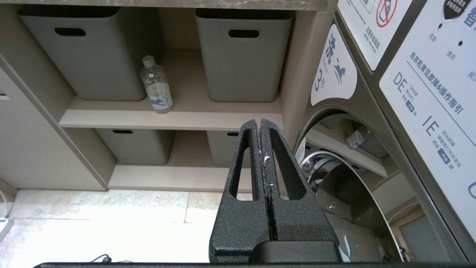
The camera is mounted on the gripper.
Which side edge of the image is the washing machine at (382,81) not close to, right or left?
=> left
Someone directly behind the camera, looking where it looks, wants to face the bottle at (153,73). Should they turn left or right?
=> left
